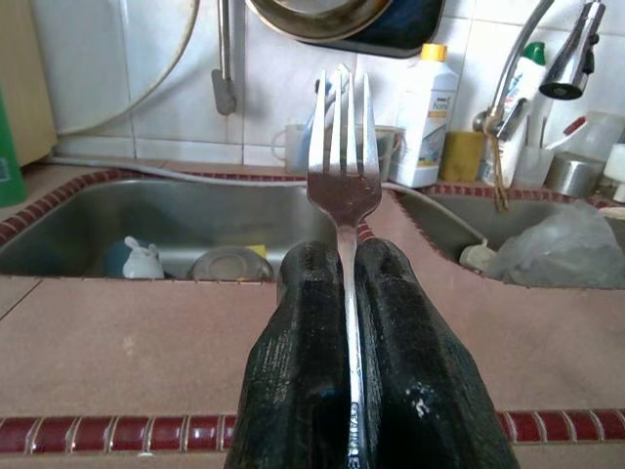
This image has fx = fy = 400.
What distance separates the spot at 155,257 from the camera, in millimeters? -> Maybe 560 millimeters.
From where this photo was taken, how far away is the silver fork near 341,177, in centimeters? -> 12.9 centimeters or so.
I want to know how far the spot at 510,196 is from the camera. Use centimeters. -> About 70.3 centimeters from the camera.
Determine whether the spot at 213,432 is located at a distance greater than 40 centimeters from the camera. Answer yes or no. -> No
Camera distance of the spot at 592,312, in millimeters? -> Approximately 352 millimeters.
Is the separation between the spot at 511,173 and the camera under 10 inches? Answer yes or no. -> No
